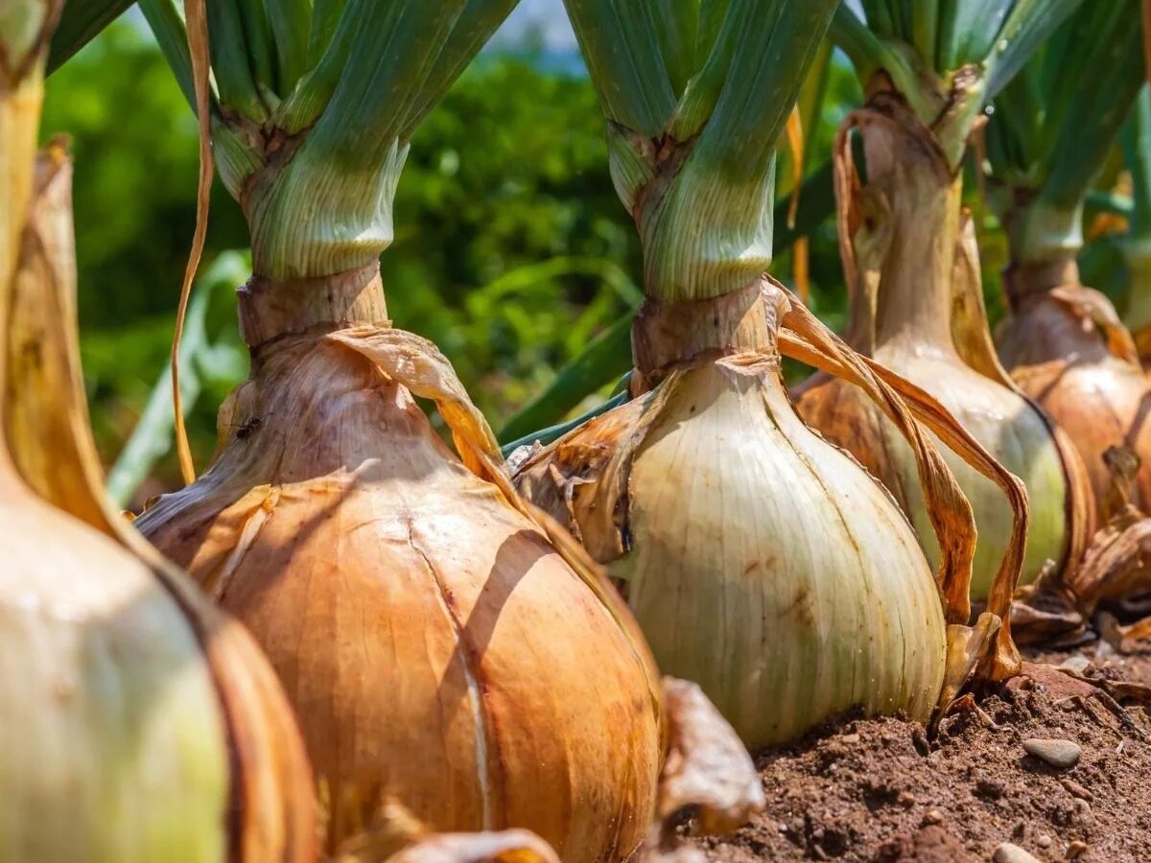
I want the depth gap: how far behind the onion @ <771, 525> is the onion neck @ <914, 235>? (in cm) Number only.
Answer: 17.9
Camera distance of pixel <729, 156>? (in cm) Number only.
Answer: 61.7
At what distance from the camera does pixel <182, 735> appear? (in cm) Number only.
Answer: 45.1
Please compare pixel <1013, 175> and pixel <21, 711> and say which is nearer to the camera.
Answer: pixel <21, 711>
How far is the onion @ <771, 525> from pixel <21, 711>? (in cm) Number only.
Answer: 22.0
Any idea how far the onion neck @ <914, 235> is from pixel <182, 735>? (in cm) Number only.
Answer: 39.4
